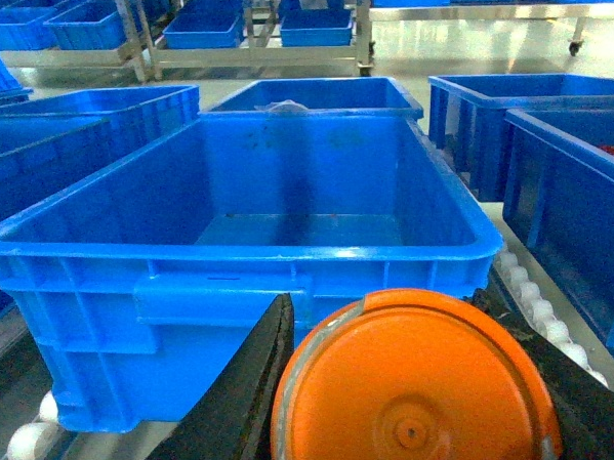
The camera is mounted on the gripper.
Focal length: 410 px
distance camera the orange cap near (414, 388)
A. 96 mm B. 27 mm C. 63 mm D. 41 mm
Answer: C.
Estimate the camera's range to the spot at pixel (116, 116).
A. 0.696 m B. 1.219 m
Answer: A.
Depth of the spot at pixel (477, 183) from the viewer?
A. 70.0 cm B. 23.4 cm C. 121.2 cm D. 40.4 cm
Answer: A.
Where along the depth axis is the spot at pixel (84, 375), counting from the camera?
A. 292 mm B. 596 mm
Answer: A.
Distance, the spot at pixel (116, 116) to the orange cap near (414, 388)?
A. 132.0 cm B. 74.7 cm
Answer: B.
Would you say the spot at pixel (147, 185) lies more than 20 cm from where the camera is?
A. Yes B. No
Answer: A.
